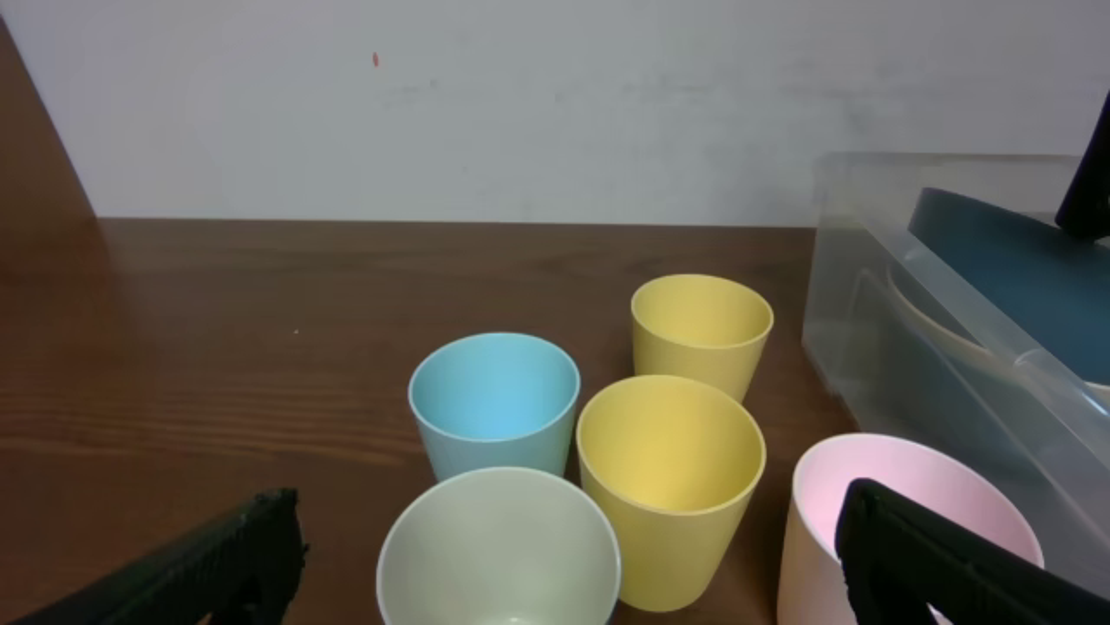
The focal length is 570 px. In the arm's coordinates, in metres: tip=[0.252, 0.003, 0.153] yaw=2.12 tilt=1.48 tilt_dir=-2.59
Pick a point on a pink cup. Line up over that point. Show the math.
Pink cup: at (899, 462)
Spot straight below the gripper: below the image
Gap right in the image ≈ 0.139 m
Gap up in the image ≈ 0.098 m
Image right, in the arm's axes = (cos(yaw), sin(yaw)) = (cos(2.12), sin(2.12)) = (-0.522, 0.853)
Image up, in the arm's axes = (-sin(yaw), cos(yaw)) = (-0.853, -0.522)
Move = gap right * image right + gap up * image up = 0.139 * (-0.522, 0.853) + 0.098 * (-0.853, -0.522) = (-0.156, 0.067) m
Goal = tip + move = (0.252, 0.003) + (-0.156, 0.067) = (0.096, 0.070) m
Distance to move = sqrt((-0.156)^2 + 0.067^2) = 0.170 m
Already lined up (within 0.02 m)? 0.170 >= 0.02, so no
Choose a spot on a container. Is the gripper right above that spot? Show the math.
Container: at (942, 375)
Spot straight below the gripper: below the image
Gap right in the image ≈ 0.172 m
Gap up in the image ≈ 0.135 m
Image right, in the arm's axes = (cos(yaw), sin(yaw)) = (cos(2.12), sin(2.12)) = (-0.522, 0.853)
Image up, in the arm's axes = (-sin(yaw), cos(yaw)) = (-0.853, -0.522)
Move = gap right * image right + gap up * image up = 0.172 * (-0.522, 0.853) + 0.135 * (-0.853, -0.522) = (-0.205, 0.076) m
Goal = tip + move = (0.252, 0.003) + (-0.205, 0.076) = (0.047, 0.079) m
Distance to move = sqrt((-0.205)^2 + 0.076^2) = 0.219 m
Lined up (within 0.02 m)? 0.219 >= 0.02, so no
